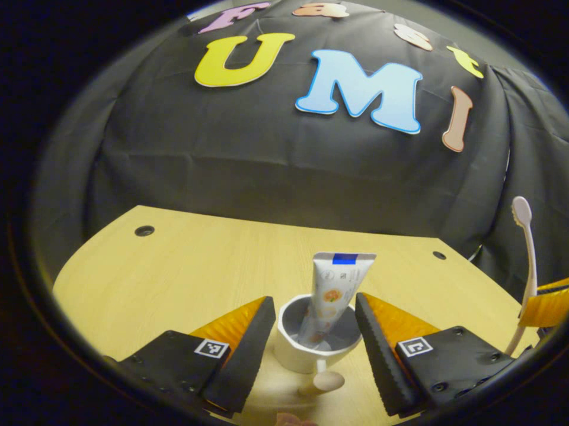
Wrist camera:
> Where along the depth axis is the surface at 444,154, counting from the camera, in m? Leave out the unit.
0.422
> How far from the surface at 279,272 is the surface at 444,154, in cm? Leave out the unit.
63.3
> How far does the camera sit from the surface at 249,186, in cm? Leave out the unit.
52.9
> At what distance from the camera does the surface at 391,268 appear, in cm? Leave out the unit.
38.7
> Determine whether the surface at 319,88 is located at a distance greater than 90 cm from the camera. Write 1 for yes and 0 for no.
0
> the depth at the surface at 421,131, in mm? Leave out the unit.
406
